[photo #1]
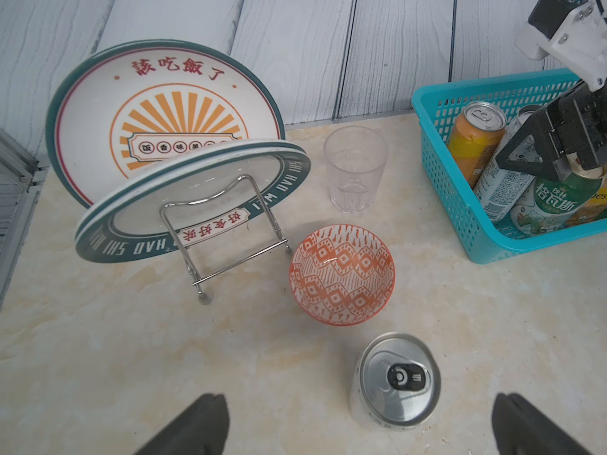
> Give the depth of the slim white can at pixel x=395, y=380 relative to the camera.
It's roughly 0.172 meters from the lens.
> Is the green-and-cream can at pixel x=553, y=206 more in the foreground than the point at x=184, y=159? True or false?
False
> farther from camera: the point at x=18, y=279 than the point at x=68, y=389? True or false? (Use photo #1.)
True
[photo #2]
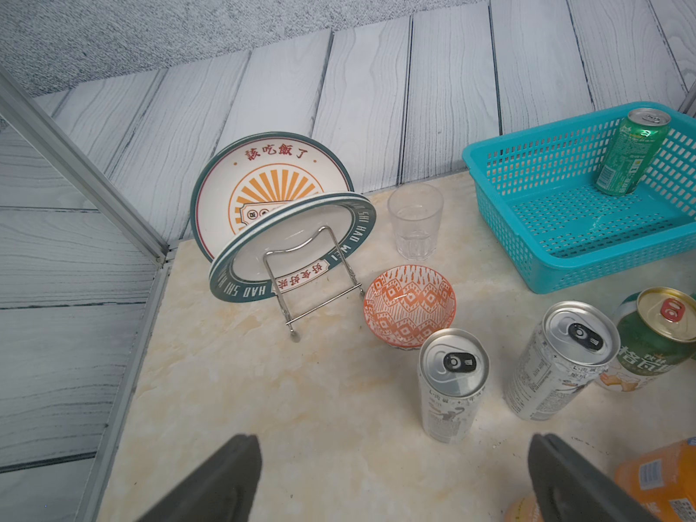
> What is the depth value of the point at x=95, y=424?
Somewhere near 0.426 meters.
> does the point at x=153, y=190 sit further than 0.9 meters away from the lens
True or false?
False
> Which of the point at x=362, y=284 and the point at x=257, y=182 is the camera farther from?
The point at x=362, y=284, I'd say.
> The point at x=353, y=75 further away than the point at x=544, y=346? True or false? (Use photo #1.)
True
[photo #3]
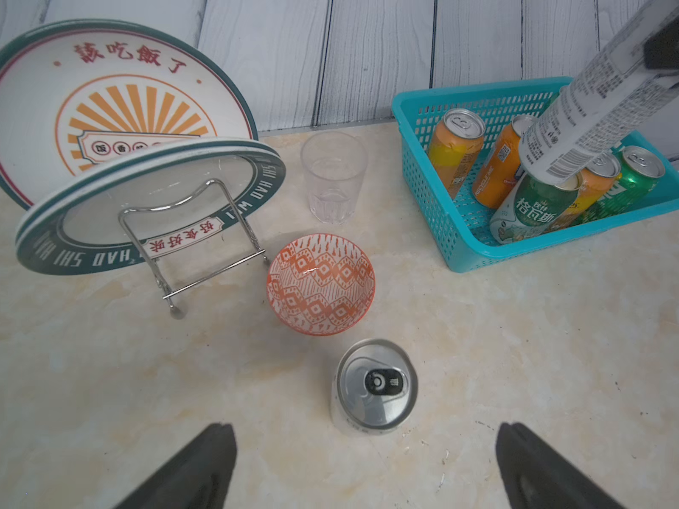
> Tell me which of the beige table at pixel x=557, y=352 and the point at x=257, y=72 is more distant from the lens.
The point at x=257, y=72 lies farther out.
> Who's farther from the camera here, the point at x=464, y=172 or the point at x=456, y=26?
The point at x=456, y=26 lies farther out.
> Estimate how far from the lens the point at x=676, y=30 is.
About 0.148 meters.
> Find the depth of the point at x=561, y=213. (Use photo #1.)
Around 0.309 meters.
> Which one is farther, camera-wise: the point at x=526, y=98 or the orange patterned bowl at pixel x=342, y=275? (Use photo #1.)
My answer is the point at x=526, y=98.
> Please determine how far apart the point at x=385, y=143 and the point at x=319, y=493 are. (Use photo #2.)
Straight line: 0.514 meters.
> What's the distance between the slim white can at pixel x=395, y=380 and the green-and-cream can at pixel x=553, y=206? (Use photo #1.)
About 0.305 meters.
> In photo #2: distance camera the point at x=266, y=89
The point at x=266, y=89 sits about 0.484 meters away.
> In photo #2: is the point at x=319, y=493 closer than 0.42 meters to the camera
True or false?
True
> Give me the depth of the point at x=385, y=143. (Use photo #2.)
Roughly 0.558 meters.
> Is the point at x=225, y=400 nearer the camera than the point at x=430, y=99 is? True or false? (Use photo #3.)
True
